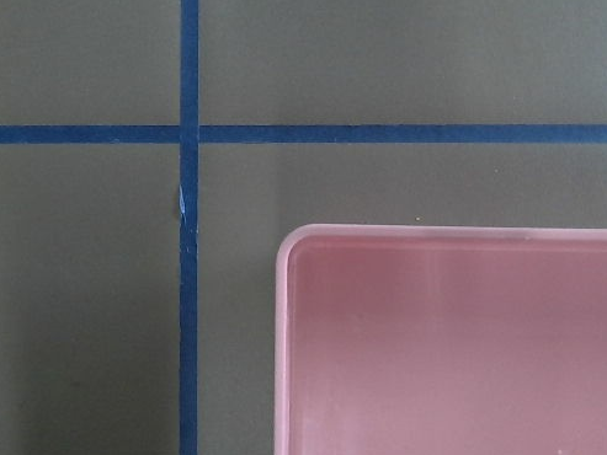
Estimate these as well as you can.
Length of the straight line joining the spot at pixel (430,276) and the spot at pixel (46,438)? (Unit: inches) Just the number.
9.2
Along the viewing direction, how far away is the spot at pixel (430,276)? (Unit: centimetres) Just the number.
31.9
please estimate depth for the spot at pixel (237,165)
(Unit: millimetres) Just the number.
317
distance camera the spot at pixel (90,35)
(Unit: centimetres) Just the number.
31.2
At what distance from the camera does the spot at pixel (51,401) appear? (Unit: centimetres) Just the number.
31.1
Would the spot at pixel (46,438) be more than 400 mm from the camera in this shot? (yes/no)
No.
